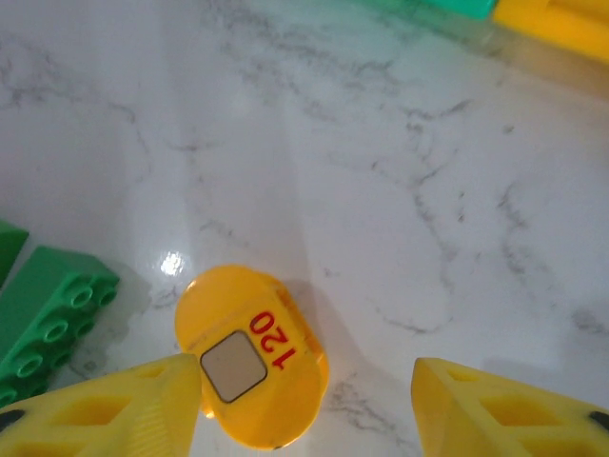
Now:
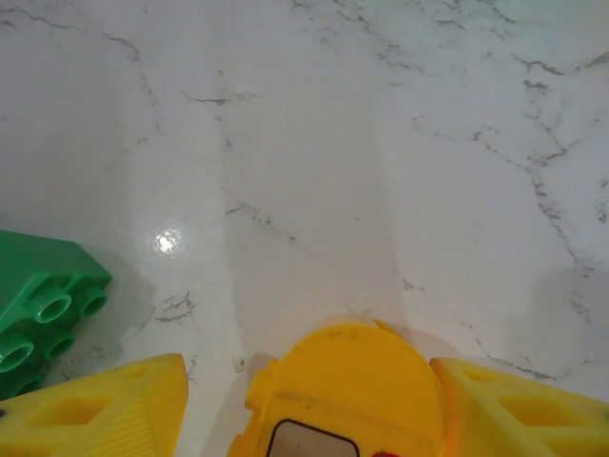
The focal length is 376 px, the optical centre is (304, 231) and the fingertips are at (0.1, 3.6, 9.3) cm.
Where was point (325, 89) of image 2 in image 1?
[268, 136]
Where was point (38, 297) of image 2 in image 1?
[70, 290]
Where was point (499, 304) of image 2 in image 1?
[391, 283]
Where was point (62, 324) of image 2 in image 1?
[85, 312]
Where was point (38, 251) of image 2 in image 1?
[69, 260]
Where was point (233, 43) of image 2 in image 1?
[202, 106]
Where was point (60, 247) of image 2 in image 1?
[84, 257]
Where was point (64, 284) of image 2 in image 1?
[87, 281]
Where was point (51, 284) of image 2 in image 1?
[79, 281]
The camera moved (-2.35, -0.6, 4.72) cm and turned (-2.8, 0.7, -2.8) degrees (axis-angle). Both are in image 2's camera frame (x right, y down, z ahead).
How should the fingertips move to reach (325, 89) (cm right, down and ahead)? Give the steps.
Match in image 1: (268, 136)
Lens distortion: small
Without the rotation = (268, 136) rotated by (2.8, -0.7, 2.8) degrees = (268, 114)
Shift in x = 268 - 325 = -57 px
Pixels from centre = 268 - 304 = -36 px
Depth = (focal length · move right - pixels from centre · move ahead) / shift = (376 · (-2.35) - (-36) · 4.72) / (-57) = (-883.6 - (-169.92)) / (-57) = -713.68 / (-57) = 12.5 cm
Right of the camera = (x - centre x) · depth / focal length = (325 - 304) · 12.5 / 376 = 0.7 cm
Down from the camera = (y - centre y) · depth / focal length = (89 - 231) · 12.5 / 376 = -4.7 cm
From the fingertips = (right, down, depth) - fingertips = (0.7, -4.7, 12.5) - (0.1, 3.6, 9.3) = (0.6, -8.3, 3.2) cm
Between the fingers? no
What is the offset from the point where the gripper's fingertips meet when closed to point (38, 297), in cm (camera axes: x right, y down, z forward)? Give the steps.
Match in image 1: (70, 290)
Lens distortion: small
Without the rotation = (70, 290) rotated by (2.8, -0.7, 2.8) degrees = (63, 260)
Shift in y = 260 - 297 = -37 px
Pixels from centre = 260 - 231 = 29 px
Depth = (focal length · move down - pixels from centre · move ahead) / shift = (376 · (-0.6) - 29 · 4.72) / (-37) = (-225.6 - 136.88) / (-37) = -362.48 / (-37) = 9.8 cm
Right of the camera = (x - centre x) · depth / focal length = (38 - 304) · 9.8 / 376 = -6.9 cm
Down from the camera = (y - centre y) · depth / focal length = (297 - 231) · 9.8 / 376 = 1.7 cm
From the fingertips = (right, down, depth) - fingertips = (-6.9, 1.7, 9.8) - (0.1, 3.6, 9.3) = (-7.0, -1.9, 0.5) cm
Between the fingers? no
